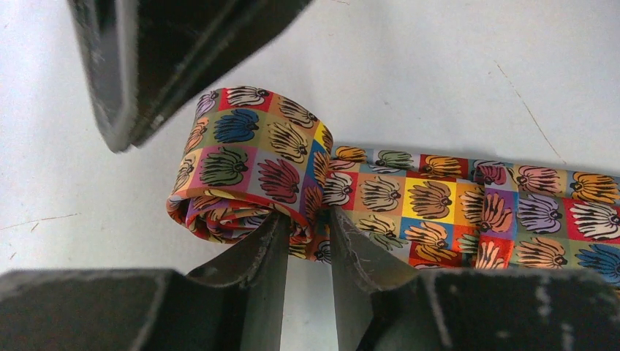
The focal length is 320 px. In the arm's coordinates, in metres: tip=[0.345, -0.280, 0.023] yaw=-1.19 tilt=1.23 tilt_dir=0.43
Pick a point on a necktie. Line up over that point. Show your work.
Necktie: pixel (452, 211)
Going straight down, the gripper lands at: (307, 213)
Error right in the image ≈ 0.067 m
Error up in the image ≈ -0.002 m
Image right, in the arm's axes = (cos(yaw), sin(yaw)) = (cos(-1.19), sin(-1.19)) = (0.372, -0.928)
Image up, in the arm's axes = (-sin(yaw), cos(yaw)) = (0.928, 0.372)
Move = error right × image right + error up × image up = 0.067 × (0.372, -0.928) + (-0.002) × (0.928, 0.372) = (0.023, -0.063) m
New position = tip + move = (0.345, -0.280) + (0.023, -0.063) = (0.368, -0.343) m
Length of the move = √(0.023² + (-0.063)²) = 0.067 m
Lined up before the move (within 0.02 m)? 0.067 ≥ 0.02, so no
